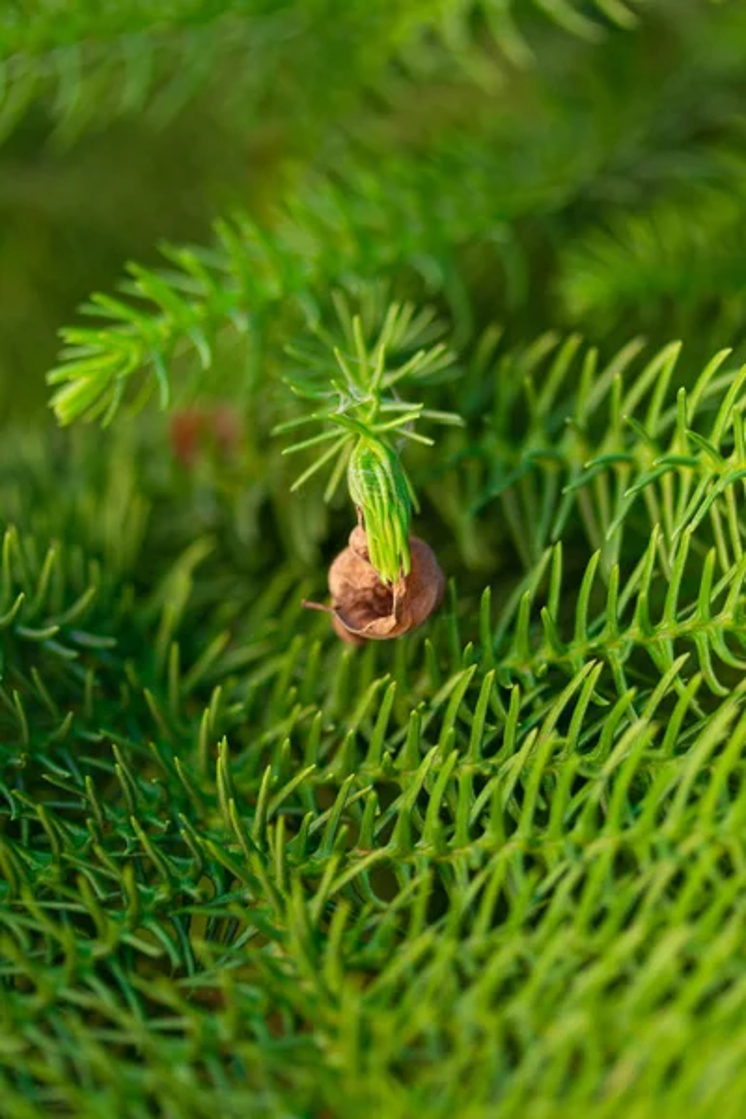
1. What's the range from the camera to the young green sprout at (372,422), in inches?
It's about 7.3 in away.
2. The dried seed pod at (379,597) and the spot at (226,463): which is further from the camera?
The spot at (226,463) is further.
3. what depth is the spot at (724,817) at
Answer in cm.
About 16.3 cm.
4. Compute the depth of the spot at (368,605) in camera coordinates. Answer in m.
It's about 0.191 m away.
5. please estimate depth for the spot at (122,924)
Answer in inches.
6.8 in, roughly.
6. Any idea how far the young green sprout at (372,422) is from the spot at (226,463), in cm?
6.0 cm or so.
